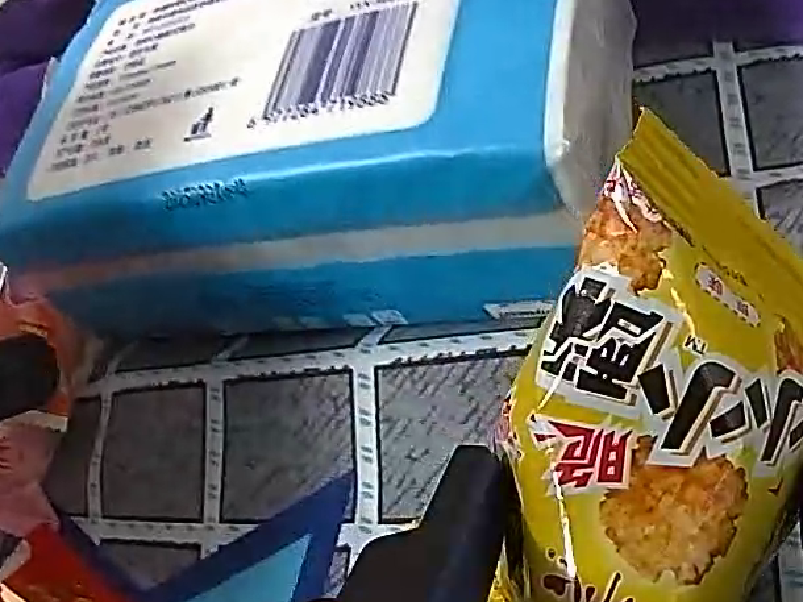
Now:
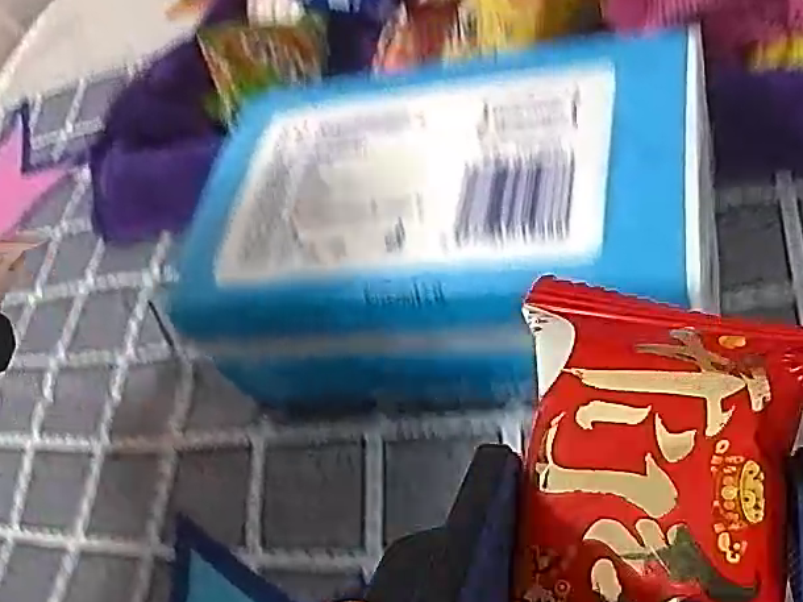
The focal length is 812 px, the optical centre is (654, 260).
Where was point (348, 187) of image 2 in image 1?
[167, 73]
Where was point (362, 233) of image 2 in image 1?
[172, 124]
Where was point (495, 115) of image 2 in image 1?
out of view
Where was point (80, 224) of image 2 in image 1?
out of view
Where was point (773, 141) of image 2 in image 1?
out of view
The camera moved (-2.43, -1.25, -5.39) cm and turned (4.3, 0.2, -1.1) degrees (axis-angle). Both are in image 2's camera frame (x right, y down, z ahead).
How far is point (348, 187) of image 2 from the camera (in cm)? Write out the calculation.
Match in image 1: (167, 73)
Lens distortion: too large to triangulate
Estimated depth: about 21.0 cm
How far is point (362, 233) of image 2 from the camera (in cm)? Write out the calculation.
Match in image 1: (172, 124)
Lens distortion: too large to triangulate
Estimated depth: about 20.0 cm
